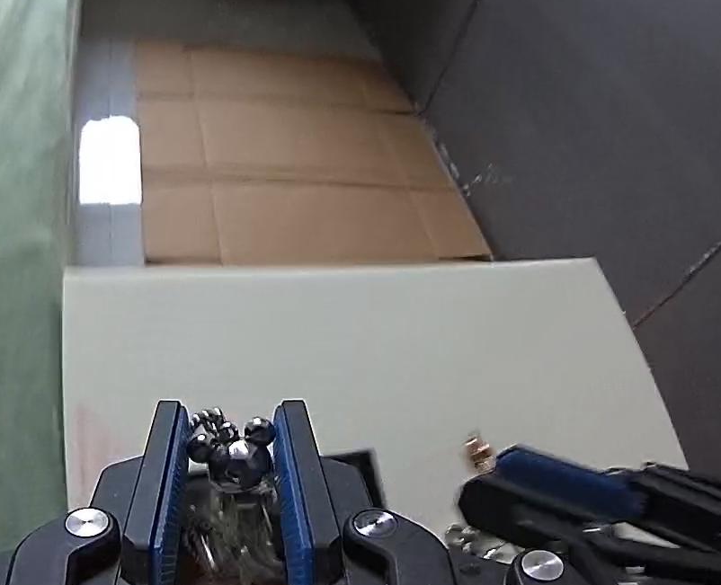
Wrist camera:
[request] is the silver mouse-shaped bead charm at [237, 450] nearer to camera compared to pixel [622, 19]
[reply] yes
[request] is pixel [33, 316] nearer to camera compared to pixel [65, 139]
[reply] yes
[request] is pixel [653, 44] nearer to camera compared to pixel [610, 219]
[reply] yes
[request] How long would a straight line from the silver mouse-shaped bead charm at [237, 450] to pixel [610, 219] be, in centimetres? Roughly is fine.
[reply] 89 centimetres
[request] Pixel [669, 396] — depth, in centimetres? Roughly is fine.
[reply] 76 centimetres
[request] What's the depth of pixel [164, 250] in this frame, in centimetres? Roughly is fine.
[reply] 86 centimetres
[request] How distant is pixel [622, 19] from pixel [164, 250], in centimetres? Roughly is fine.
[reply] 87 centimetres
